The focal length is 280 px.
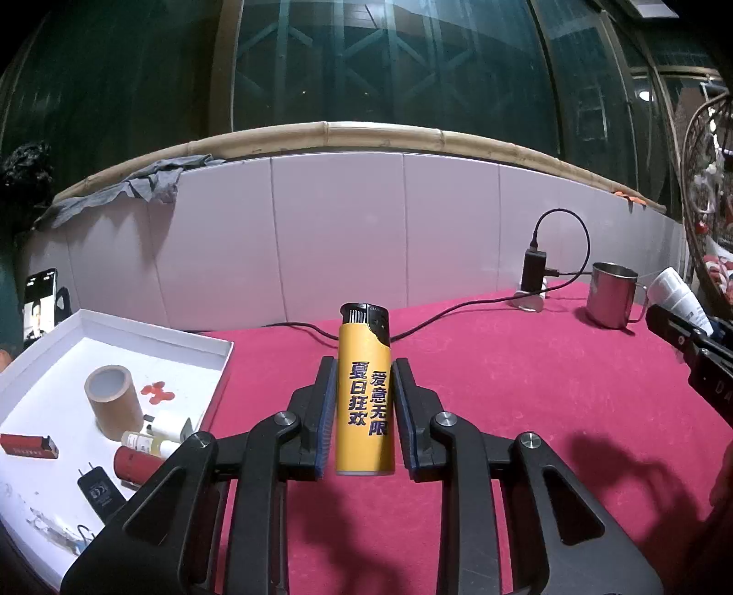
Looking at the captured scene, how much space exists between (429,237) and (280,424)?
416mm

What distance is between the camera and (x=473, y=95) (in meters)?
0.599

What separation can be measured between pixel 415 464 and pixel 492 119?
879mm

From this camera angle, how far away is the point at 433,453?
0.228 ft

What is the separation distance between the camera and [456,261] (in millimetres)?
470

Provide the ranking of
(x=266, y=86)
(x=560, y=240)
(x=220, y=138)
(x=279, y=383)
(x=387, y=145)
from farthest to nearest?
(x=560, y=240), (x=266, y=86), (x=387, y=145), (x=220, y=138), (x=279, y=383)

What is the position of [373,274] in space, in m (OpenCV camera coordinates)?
(0.016, -0.039, 0.438)

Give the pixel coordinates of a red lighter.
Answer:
[28, 446]

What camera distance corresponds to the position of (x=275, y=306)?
41.2cm

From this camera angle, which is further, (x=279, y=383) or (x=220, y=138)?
(x=220, y=138)

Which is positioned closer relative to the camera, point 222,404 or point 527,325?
point 222,404

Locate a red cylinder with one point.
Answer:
(138, 462)

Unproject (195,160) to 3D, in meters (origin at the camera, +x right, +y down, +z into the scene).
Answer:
(-0.245, -0.204, 0.324)

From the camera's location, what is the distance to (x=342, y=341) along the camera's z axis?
0.128 meters

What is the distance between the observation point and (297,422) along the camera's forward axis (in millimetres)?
77

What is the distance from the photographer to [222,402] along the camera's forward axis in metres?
0.249

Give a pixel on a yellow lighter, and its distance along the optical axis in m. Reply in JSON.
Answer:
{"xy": [364, 394], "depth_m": 0.109}

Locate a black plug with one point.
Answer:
[99,492]

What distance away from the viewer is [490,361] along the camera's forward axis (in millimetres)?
298

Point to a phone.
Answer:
(41, 305)

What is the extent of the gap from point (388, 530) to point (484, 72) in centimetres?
100.0

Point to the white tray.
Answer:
(220, 362)

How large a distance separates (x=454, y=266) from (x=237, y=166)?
383 mm
